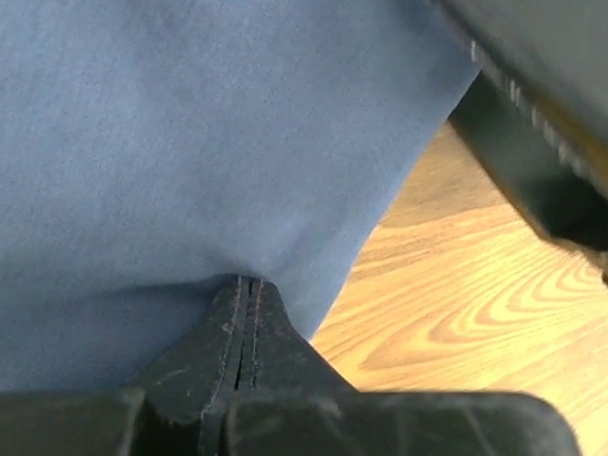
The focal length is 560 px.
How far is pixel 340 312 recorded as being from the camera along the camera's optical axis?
19.0 centimetres

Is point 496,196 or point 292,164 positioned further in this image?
point 496,196

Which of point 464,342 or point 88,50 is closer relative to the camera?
point 88,50

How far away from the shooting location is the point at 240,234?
0.440ft

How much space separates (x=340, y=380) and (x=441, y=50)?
10.0 centimetres

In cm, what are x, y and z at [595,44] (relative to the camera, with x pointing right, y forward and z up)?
(4.6, 9.0, 2.9)

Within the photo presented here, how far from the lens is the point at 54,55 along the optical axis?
9.8 centimetres

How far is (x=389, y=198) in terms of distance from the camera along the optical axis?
16.1 cm

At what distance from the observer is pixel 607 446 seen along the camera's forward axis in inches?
15.74

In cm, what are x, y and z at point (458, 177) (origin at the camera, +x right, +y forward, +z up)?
(5.6, 20.6, 1.8)

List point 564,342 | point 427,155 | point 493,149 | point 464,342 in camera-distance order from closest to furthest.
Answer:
point 493,149
point 427,155
point 464,342
point 564,342

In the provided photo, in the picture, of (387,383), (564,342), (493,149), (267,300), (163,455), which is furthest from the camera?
(564,342)

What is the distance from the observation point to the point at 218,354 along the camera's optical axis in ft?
0.297

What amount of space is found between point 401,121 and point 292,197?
36 mm

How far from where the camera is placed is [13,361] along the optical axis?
11.8 centimetres

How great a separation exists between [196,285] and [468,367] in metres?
0.160

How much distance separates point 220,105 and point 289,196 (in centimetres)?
3.0

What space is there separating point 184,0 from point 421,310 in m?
0.151

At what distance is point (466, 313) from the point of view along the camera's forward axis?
0.237 m

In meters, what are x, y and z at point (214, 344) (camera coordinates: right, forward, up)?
(-0.015, 0.095, -0.020)

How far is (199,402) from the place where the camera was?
69 millimetres

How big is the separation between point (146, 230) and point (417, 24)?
0.270 feet

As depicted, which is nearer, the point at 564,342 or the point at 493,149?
the point at 493,149
